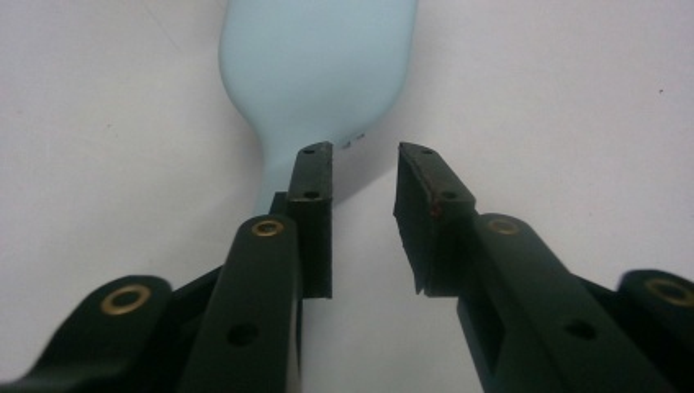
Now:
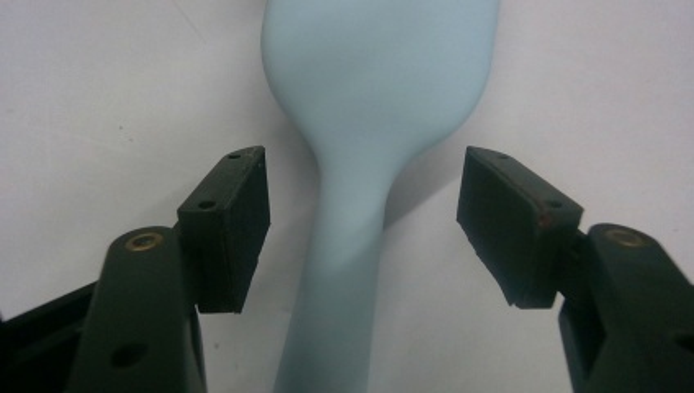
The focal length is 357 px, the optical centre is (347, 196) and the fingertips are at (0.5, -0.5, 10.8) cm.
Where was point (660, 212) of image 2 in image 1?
[577, 198]
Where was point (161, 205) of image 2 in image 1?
[140, 191]
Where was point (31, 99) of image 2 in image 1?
[37, 102]
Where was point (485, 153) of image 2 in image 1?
[411, 147]
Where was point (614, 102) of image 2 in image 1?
[535, 103]
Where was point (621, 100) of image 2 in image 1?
[540, 101]
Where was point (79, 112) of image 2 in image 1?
[75, 112]
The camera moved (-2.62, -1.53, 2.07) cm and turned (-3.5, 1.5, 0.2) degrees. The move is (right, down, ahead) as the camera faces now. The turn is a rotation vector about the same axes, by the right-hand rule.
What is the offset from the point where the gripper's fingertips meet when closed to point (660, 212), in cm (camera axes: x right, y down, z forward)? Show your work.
In image 1: (577, 198)
Lens distortion: small
Corrected for the turn = (577, 198) rotated by (3.5, -1.5, -0.2) degrees = (564, 176)
Parallax in x = 564 − 660 = -96 px
Pixels from centre = 564 − 347 = 217 px
Depth = (focal length × move right − pixels from centre × move ahead) / parallax = (357 × (-2.62) − 217 × 2.07) / (-96) = (-935.34 − 449.19) / (-96) = -1384.53 / (-96) = 14.4 cm
Right of the camera ≈ 12.8 cm
Down from the camera ≈ 0.6 cm
From the fingertips = (right, down, depth) − fingertips = (12.8, 0.6, 14.4) − (0.5, -0.5, 10.8) = (12.3, 1.1, 3.6) cm
Is that point where the fingertips would close? no
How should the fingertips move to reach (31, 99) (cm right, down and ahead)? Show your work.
In image 1: (37, 102)
Lens distortion: small
Corrected for the turn = (37, 102) rotated by (3.5, -1.5, -0.2) degrees = (14, 77)
Parallax in y = 77 − 99 = -22 px
Pixels from centre = 77 − 196 = -119 px
Depth = (focal length × move down − pixels from centre × move ahead) / parallax = (357 × (-1.53) − (-119) × 2.07) / (-22) = (-546.21 − (-246.33)) / (-22) = -299.88 / (-22) = 13.6 cm
Right of the camera ≈ -12.2 cm
Down from the camera ≈ -3.8 cm
From the fingertips = (right, down, depth) − fingertips = (-12.2, -3.8, 13.6) − (0.5, -0.5, 10.8) = (-12.7, -3.3, 2.8) cm
Is that point where the fingertips would close? no
